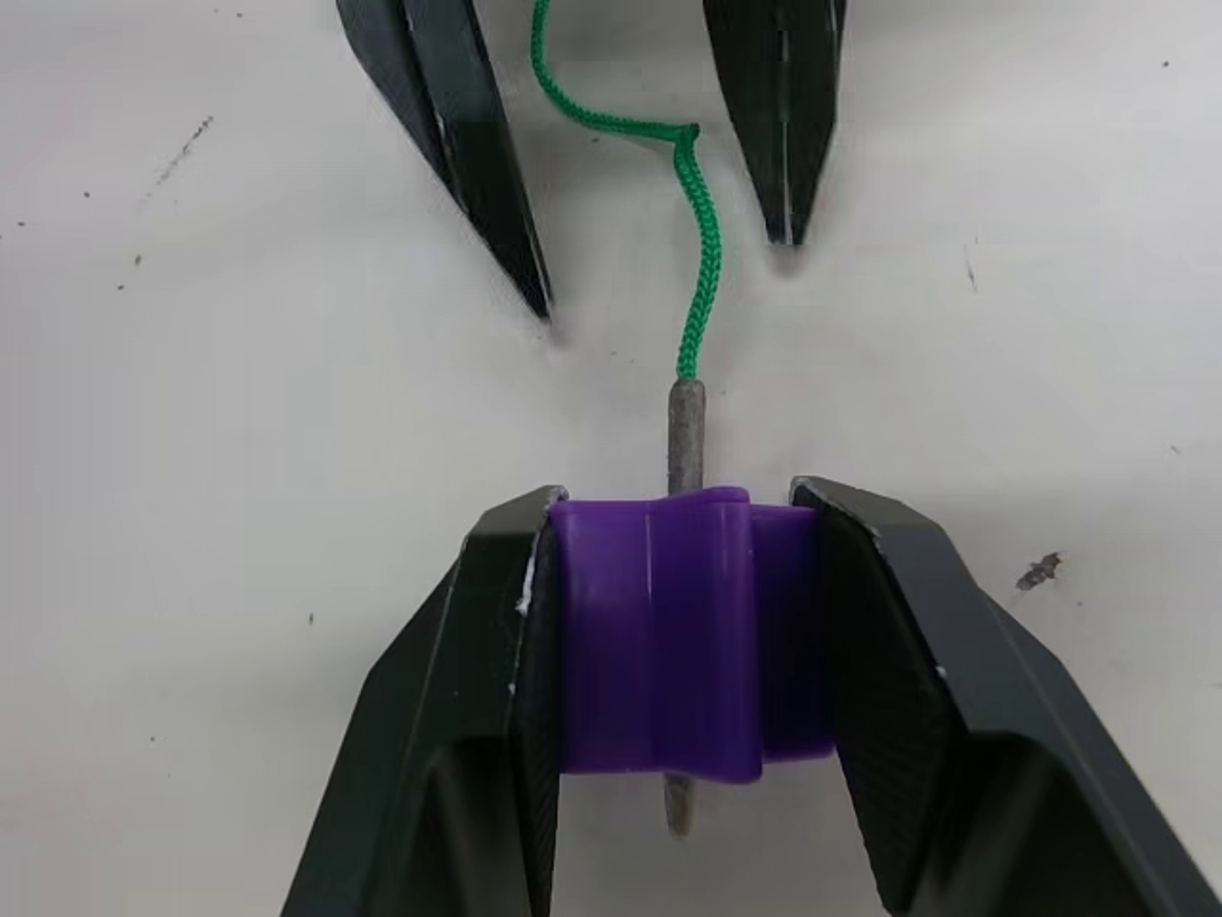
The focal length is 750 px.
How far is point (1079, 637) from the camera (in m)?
0.10
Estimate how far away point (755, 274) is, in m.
0.11
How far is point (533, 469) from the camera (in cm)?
10.8
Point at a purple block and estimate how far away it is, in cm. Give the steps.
Position in the image: (690, 631)
Edge pixels: (684, 495), (697, 775)
Apparent span = √((697 − 684)² + (775 − 495)²) = 280 px
Actual span ≈ 3.0 cm
Distance from the camera = focal length × actual span ÷ apparent span = 750 × 3.0 ÷ 280 = 8.0 cm
